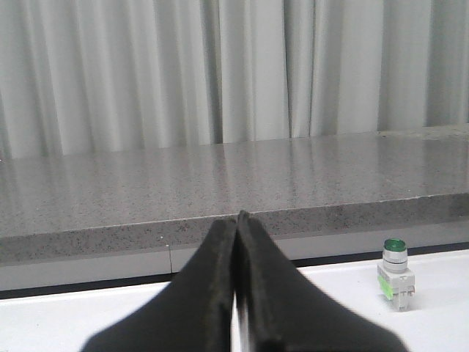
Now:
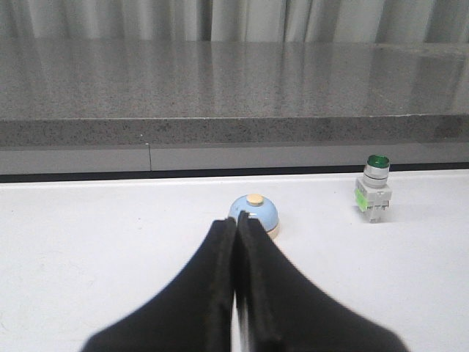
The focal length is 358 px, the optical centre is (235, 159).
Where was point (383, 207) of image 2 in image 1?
[409, 292]
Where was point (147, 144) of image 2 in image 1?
[168, 246]
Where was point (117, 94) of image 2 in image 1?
[139, 200]
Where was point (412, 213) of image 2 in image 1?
[442, 298]
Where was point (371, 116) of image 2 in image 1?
[381, 201]
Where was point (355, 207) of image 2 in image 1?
[382, 296]
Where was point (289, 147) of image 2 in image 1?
[305, 238]
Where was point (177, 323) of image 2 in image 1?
on the gripper
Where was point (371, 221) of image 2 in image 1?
[400, 309]
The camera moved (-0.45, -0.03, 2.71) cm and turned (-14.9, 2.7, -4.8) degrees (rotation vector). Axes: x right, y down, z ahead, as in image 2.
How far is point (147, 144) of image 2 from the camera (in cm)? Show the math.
In image 1: (168, 246)
Lens distortion: small
Without the rotation = (168, 246) rotated by (14.9, -2.7, 4.8) degrees = (149, 145)
Disparity in x = 149 - 147 = 2 px, too small to triangulate
Estimated depth ~ 51.1 cm
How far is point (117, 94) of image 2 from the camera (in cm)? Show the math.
In image 1: (139, 200)
Lens distortion: small
Without the rotation = (139, 200) rotated by (14.9, -2.7, 4.8) degrees = (121, 97)
Disparity in x = 121 - 117 = 4 px, too small to triangulate
Estimated depth ~ 58.4 cm
